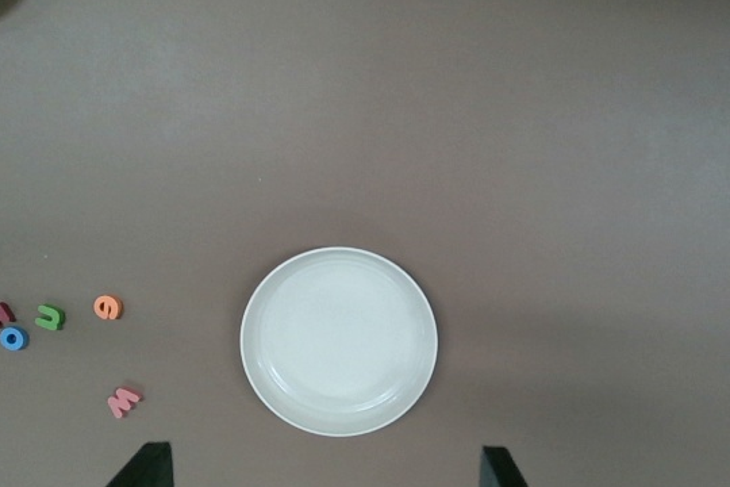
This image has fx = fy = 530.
Input: Is the beige plate at x=341, y=341 less than 500 millimetres from the gripper's fingertips? (yes/no)
Output: Yes.
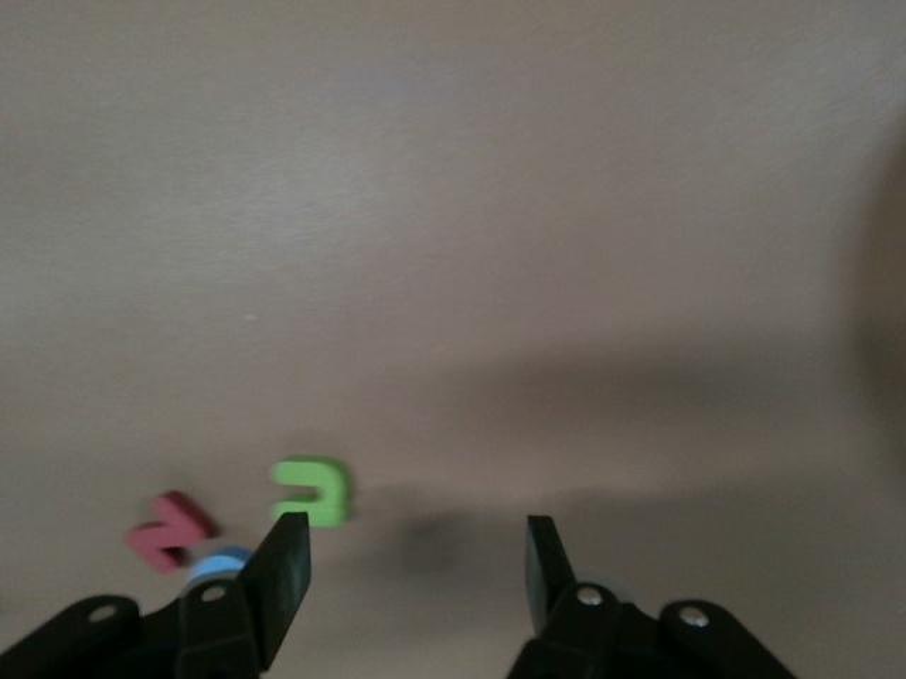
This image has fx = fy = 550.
Input: Is the red letter at x=170, y=528 less than 60 millimetres from the gripper's fingertips? (yes/no)
Output: No.
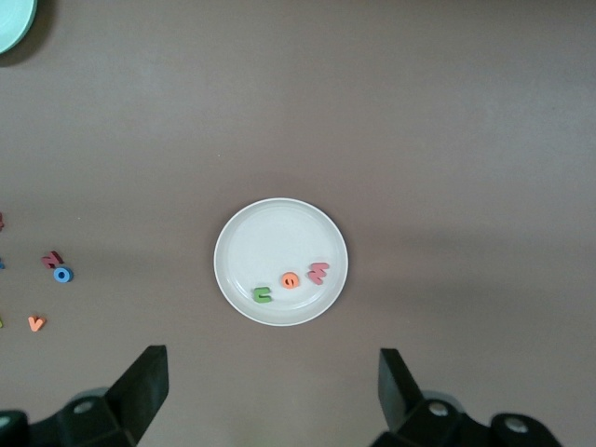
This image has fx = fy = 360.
Input: Is the beige plate at x=270, y=233 less than 200 millimetres from the gripper's fingertips? (yes/no)
Output: No.
